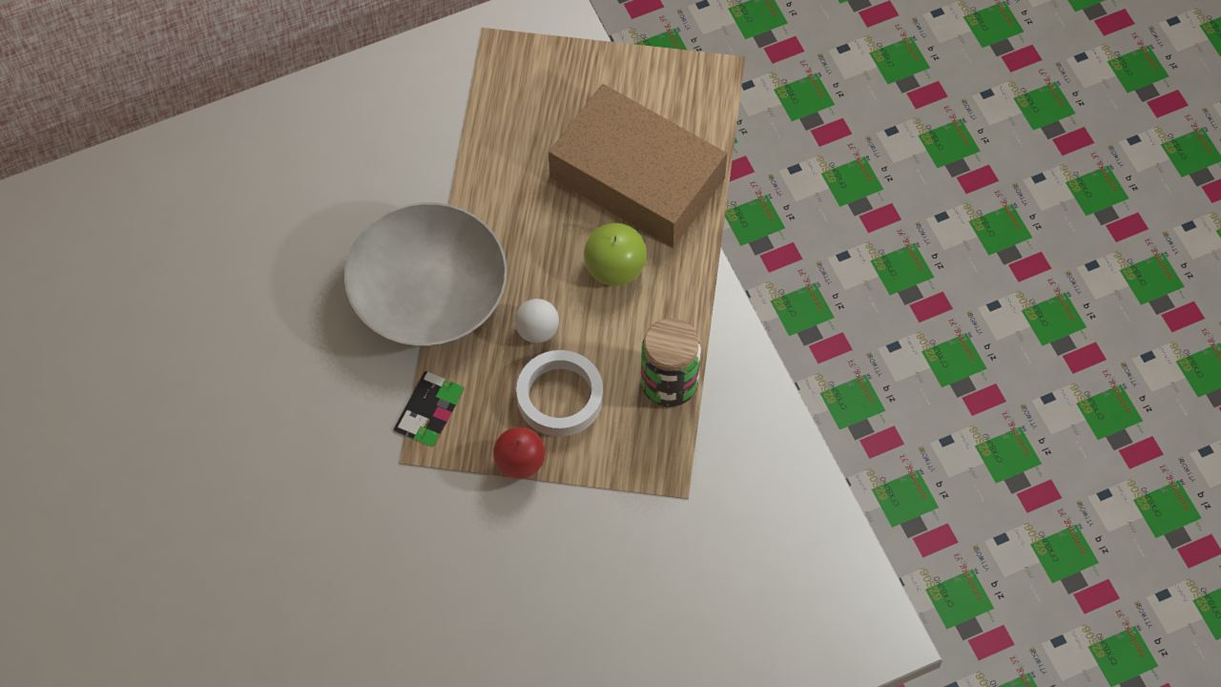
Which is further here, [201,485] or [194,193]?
[194,193]

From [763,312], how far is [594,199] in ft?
2.553

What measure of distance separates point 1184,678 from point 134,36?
1.716m

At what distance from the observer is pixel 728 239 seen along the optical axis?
145.62 inches

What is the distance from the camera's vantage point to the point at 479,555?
2.717 meters

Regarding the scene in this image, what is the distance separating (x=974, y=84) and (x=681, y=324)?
50.31 inches

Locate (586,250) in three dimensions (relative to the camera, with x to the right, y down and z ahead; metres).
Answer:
(-0.029, -0.112, 2.839)

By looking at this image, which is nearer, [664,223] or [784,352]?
[664,223]

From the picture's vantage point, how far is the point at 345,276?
2826 mm

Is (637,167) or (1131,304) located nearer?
(637,167)

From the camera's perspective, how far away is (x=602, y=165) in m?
2.879

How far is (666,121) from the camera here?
2907mm

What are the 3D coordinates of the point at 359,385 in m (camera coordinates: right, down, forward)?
(-0.301, 0.050, 2.816)

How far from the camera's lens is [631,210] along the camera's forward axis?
2882mm

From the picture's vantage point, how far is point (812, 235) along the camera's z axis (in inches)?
145.76

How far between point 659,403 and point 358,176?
49.3cm

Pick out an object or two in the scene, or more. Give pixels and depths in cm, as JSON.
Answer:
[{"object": "jar", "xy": [670, 363], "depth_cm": 270.4}]

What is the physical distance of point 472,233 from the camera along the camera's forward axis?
2875 mm
